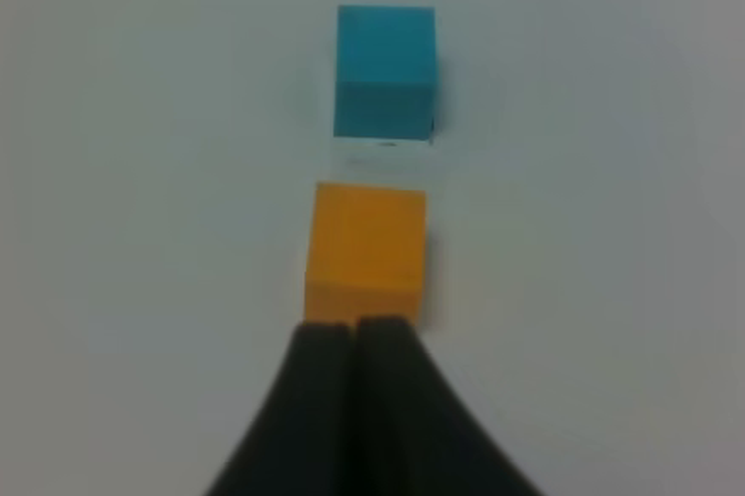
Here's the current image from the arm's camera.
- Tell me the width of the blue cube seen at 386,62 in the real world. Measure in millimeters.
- Approximately 40mm.
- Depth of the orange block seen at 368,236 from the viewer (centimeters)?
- Approximately 36cm.
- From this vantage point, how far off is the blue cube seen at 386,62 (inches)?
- Approximately 16in.
